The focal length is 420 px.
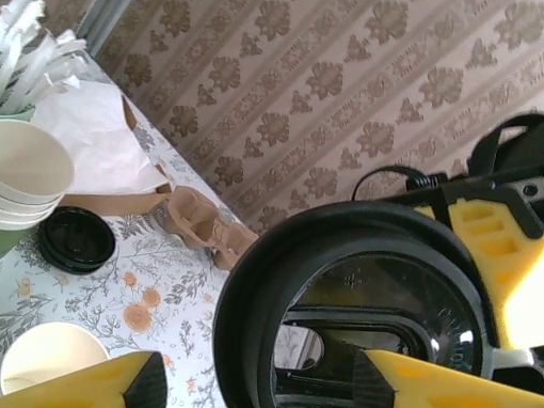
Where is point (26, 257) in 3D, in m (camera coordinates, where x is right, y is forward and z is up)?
(-0.289, 0.470, -0.063)

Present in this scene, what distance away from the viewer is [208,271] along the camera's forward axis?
2.238 feet

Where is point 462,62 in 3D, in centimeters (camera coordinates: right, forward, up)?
(30.6, 68.8, 22.7)

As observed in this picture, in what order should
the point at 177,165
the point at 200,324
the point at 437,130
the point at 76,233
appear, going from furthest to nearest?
the point at 177,165 > the point at 437,130 > the point at 200,324 > the point at 76,233

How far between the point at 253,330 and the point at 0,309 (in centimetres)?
41.8

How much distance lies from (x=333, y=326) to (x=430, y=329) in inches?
1.11

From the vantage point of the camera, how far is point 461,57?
0.69 m

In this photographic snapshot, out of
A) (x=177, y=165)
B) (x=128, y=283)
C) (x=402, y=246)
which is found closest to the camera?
(x=402, y=246)

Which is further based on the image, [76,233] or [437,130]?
[437,130]

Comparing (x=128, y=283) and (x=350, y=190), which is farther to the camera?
(x=350, y=190)

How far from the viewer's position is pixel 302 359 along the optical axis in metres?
0.12

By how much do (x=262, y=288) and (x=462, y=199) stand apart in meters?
0.10

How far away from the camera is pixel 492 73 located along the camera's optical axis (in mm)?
682

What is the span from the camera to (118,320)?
1.670 feet

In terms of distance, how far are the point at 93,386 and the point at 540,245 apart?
0.434 feet

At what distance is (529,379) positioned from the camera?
0.608 ft

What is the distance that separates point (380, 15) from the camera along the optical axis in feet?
2.28

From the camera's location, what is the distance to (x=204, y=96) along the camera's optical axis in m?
0.84

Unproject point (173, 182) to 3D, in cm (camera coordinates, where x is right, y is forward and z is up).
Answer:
(-18.2, 75.6, 4.0)

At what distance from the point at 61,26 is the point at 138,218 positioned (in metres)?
0.43

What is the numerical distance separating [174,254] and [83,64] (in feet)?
1.10

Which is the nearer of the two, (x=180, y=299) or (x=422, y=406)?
(x=422, y=406)

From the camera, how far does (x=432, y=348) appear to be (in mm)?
118
